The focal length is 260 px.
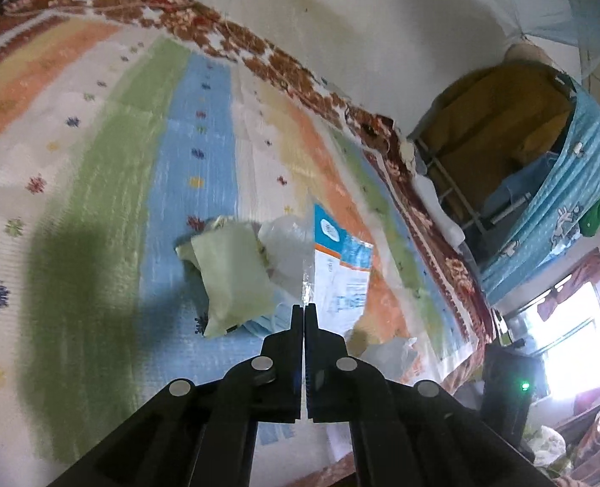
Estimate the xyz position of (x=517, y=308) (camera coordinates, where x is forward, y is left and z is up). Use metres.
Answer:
(2.701, -3.158, -0.921)

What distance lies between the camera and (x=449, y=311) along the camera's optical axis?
624 millimetres

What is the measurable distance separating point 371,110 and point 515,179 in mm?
789

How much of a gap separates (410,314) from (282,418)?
482 mm

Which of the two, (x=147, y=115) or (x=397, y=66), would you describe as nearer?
(x=147, y=115)

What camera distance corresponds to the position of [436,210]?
1.080 meters

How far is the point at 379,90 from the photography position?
1102mm

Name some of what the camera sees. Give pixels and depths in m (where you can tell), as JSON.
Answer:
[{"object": "glossy mask packet", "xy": [341, 267]}, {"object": "pale green wrapper", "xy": [235, 275], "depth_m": 0.196}]

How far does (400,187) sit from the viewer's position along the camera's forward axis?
106.5 cm

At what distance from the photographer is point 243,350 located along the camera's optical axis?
8.53 inches

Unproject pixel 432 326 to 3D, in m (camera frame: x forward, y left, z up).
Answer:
(0.512, -0.299, -0.185)

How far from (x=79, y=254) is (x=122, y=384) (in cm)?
11.0

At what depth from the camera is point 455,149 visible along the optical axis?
1139 millimetres

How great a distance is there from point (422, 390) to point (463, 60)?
1.604 meters

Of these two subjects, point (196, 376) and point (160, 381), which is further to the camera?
point (196, 376)

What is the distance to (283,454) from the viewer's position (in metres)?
0.171

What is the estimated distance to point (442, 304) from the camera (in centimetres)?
62.1

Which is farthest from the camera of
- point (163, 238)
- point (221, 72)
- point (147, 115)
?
point (221, 72)
